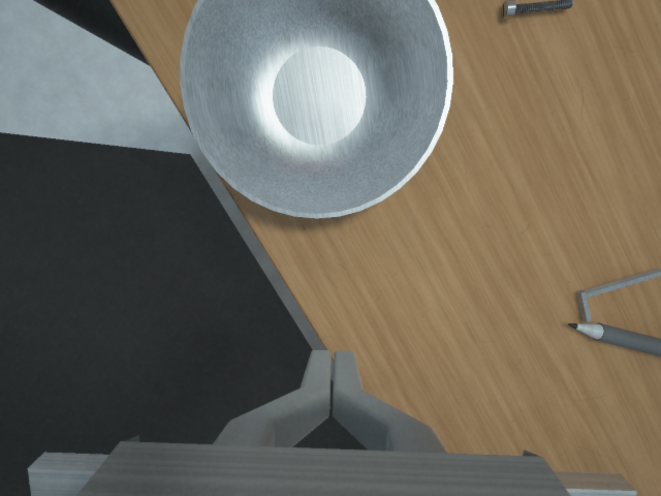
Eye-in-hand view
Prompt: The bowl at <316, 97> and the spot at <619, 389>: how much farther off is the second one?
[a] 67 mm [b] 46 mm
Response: [b] 46 mm

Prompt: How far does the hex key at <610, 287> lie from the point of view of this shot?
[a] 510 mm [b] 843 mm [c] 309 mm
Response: [c] 309 mm

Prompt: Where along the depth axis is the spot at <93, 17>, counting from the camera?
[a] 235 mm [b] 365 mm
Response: [b] 365 mm

